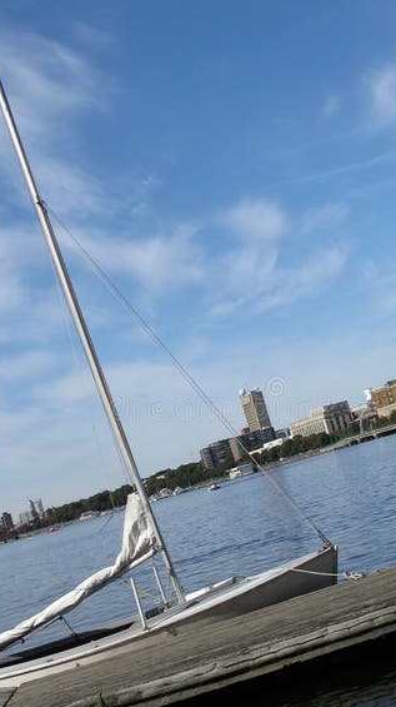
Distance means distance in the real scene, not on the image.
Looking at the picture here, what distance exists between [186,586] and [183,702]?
26.6 metres

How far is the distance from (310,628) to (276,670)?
1.03 metres

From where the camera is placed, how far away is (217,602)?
19.3 m

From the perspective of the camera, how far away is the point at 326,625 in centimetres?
1527

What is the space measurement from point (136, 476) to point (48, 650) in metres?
5.25

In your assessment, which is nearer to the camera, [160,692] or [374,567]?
[160,692]

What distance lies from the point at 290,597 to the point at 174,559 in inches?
1547

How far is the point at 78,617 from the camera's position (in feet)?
133

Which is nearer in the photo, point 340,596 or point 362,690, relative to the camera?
point 362,690

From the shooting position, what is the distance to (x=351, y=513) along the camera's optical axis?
5345 centimetres

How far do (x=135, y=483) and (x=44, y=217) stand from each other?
8059mm

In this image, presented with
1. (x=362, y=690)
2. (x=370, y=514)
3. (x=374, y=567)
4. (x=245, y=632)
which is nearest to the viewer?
(x=362, y=690)

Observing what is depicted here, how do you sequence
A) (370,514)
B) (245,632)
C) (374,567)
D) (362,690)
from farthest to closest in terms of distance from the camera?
(370,514), (374,567), (245,632), (362,690)

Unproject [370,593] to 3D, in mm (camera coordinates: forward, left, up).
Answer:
(17018, -3771, -5273)

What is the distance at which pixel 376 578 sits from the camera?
18.9 metres

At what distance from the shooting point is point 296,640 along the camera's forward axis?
14997mm

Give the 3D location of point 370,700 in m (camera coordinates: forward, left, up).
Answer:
(13.35, -2.98, -6.00)

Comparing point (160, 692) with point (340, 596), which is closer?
point (160, 692)

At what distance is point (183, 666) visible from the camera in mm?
15310

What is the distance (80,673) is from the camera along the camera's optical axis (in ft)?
58.4

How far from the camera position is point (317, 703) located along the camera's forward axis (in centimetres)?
1393

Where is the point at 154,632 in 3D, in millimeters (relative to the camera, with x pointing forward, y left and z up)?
(18913, 1056, -6755)

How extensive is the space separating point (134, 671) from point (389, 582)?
6.03 metres
